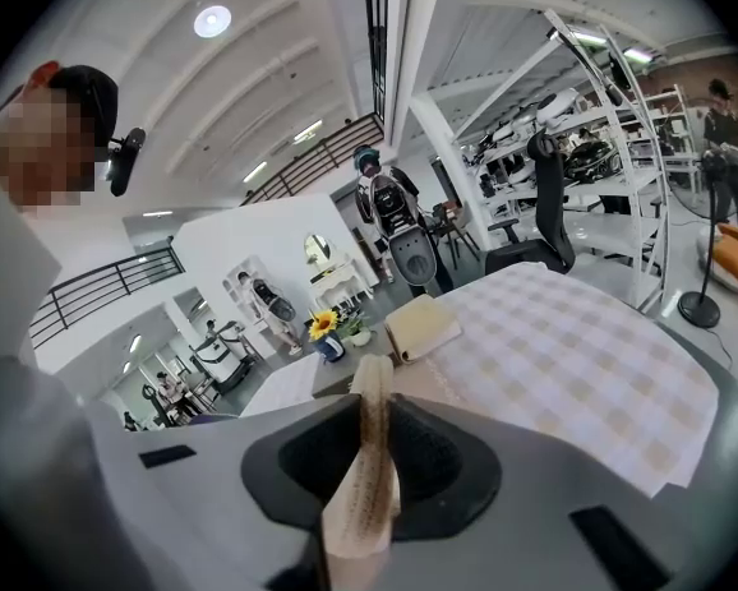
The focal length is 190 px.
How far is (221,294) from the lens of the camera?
3429mm

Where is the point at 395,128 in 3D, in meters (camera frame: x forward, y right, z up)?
(2.801, 0.430, 2.961)

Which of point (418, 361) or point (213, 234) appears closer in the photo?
point (418, 361)

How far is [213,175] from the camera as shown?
186.42 inches

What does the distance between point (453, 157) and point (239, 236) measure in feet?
12.14

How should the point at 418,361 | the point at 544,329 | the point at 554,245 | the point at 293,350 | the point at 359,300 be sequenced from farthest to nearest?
1. the point at 359,300
2. the point at 293,350
3. the point at 554,245
4. the point at 418,361
5. the point at 544,329

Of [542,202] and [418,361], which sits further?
[542,202]

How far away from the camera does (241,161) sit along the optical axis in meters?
5.03

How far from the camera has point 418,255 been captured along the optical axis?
143.8 cm

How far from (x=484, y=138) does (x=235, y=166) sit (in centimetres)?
717.3

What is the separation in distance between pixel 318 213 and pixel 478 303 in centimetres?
320.7

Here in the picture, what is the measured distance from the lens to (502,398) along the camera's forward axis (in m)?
0.24

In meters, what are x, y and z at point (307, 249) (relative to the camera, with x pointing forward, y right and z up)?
(3.286, -1.085, 0.805)

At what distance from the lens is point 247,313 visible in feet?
11.36

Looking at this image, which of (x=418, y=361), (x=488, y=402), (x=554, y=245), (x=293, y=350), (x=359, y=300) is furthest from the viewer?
(x=359, y=300)

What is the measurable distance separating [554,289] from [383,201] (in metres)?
1.22

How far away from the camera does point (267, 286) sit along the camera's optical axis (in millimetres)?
2812

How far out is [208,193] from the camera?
16.288 feet

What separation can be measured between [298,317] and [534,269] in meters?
3.72

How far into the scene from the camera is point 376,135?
11.958 feet

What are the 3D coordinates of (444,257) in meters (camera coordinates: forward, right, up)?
(2.868, 1.180, 0.602)

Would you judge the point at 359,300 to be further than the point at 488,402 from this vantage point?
Yes

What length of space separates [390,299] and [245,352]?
3153 millimetres
